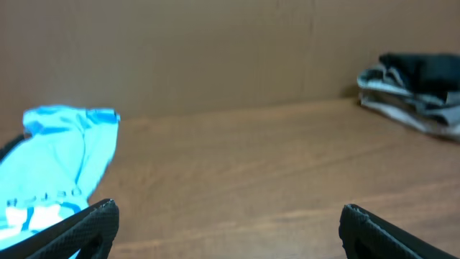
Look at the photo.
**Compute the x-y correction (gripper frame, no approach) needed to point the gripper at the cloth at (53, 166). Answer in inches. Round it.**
left 11 in, then down 6 in

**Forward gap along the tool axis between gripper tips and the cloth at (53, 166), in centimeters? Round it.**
24 cm

